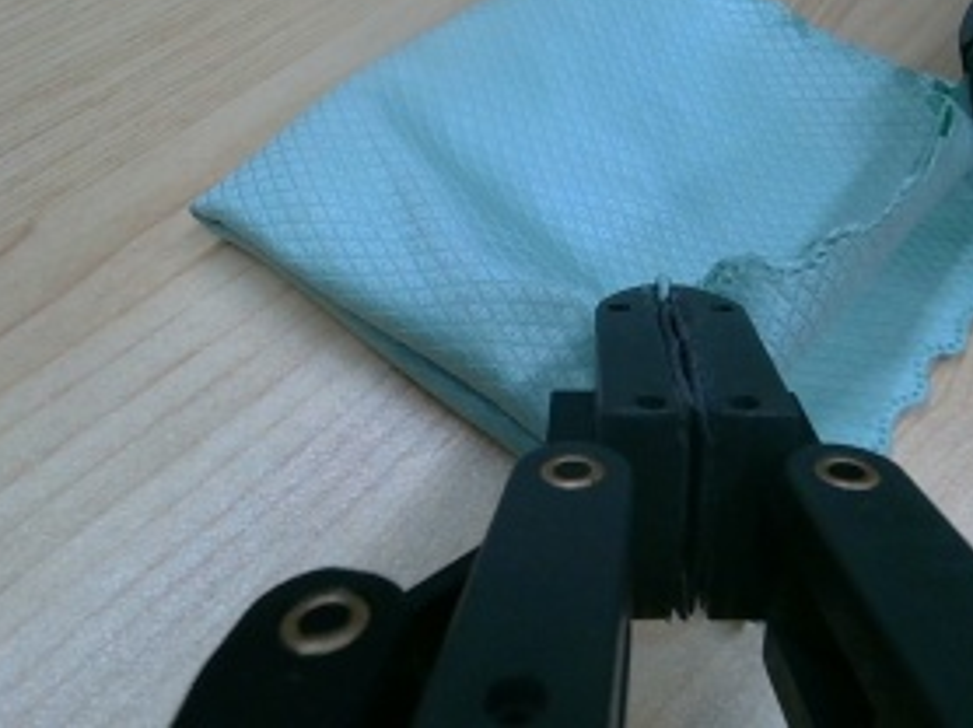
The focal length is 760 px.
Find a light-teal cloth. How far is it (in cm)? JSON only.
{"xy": [628, 131], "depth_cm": 15.0}
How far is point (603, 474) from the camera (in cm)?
7.0
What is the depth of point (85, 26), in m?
0.168
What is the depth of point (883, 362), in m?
0.133
